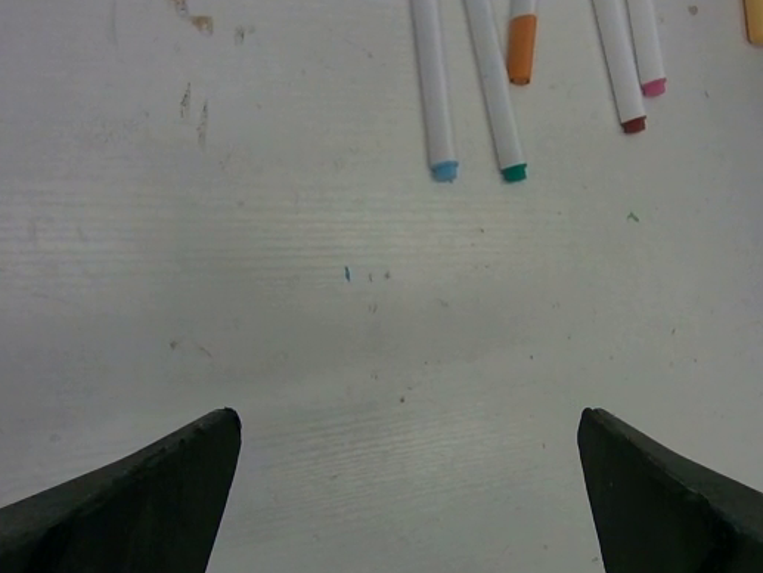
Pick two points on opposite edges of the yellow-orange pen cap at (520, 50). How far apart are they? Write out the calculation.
Physical span ≈ 3.3 cm
Endpoints: (518, 83), (524, 15)
Apparent span = √((524 - 518)² + (83 - 15)²) = 68 px
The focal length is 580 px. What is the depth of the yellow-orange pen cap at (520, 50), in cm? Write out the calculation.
Distance = focal length · physical span / apparent span = 580 · 3.3 / 68 = 28.1 cm
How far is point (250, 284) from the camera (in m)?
0.246
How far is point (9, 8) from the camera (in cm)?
21.2
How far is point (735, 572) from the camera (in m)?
0.073
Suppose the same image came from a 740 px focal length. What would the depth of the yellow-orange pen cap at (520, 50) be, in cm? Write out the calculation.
Distance = focal length · physical span / apparent span = 740 · 3.3 / 68 = 35.9 cm
